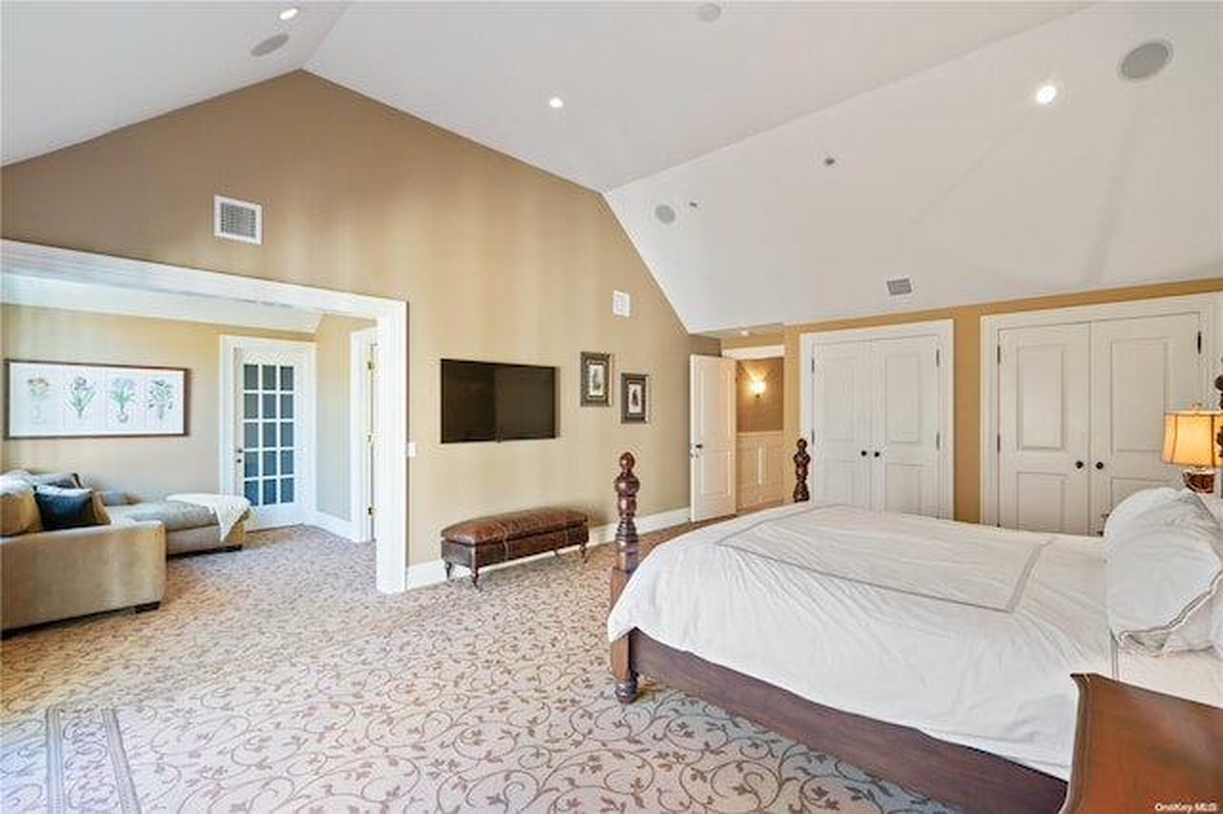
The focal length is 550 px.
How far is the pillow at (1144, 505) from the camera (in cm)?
230.9
